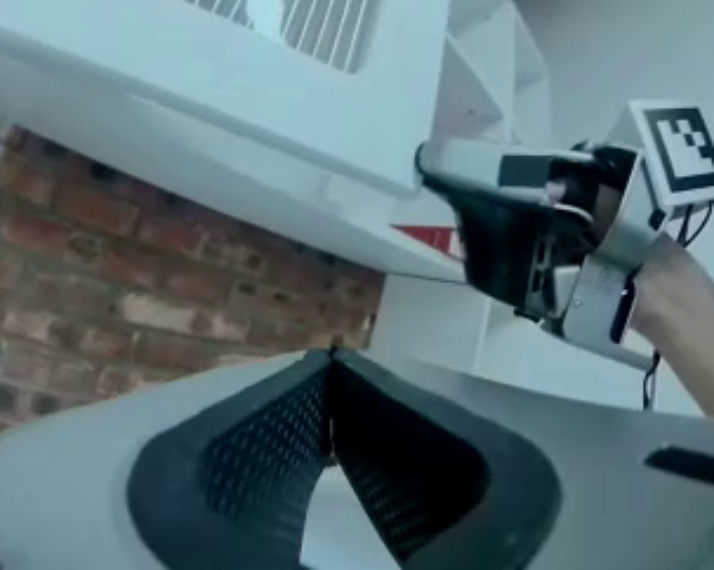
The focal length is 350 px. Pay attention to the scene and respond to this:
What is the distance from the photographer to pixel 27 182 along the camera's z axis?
328mm

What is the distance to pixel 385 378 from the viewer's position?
106 mm

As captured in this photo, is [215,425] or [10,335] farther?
[10,335]

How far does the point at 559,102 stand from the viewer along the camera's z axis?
1.105 m

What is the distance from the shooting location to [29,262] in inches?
13.99

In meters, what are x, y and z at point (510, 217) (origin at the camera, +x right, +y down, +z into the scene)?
(0.103, -0.041, 0.230)

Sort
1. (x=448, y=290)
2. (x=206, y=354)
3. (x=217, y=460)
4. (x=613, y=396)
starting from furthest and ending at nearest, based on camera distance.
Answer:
(x=613, y=396)
(x=448, y=290)
(x=206, y=354)
(x=217, y=460)

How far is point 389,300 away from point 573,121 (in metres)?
0.962

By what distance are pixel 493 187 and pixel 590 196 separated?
59 millimetres

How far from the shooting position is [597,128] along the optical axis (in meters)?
1.020

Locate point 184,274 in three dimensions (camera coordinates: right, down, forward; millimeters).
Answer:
(-263, -7, 520)

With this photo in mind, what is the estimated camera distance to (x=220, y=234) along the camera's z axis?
54.8 cm

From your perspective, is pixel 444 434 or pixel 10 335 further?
pixel 10 335

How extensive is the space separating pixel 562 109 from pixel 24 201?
4.894 feet

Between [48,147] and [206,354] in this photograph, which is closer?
[48,147]

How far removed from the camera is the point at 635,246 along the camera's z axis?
0.171 m

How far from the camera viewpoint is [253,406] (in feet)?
0.278

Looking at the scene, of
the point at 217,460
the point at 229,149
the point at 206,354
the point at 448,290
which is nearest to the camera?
the point at 217,460

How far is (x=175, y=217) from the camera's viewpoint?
1.600 feet

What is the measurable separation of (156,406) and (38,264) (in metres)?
0.457

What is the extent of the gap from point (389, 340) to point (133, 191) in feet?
1.724

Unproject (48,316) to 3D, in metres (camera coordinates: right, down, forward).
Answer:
(-0.401, 0.069, 0.388)

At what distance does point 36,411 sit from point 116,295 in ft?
0.673
